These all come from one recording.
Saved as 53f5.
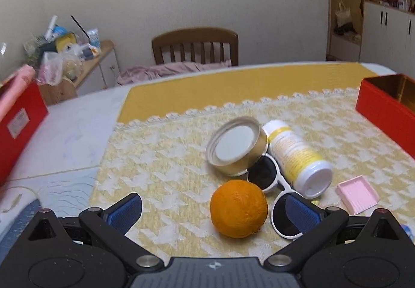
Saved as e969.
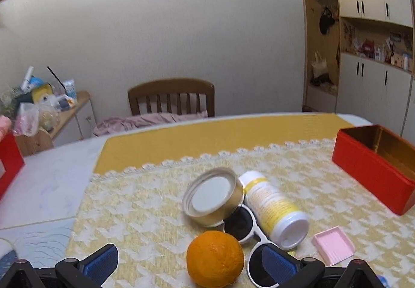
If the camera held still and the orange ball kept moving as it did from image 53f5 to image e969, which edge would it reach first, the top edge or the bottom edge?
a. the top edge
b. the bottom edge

b

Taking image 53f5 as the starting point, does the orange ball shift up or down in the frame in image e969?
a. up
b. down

b

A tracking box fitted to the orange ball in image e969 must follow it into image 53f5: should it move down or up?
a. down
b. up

b

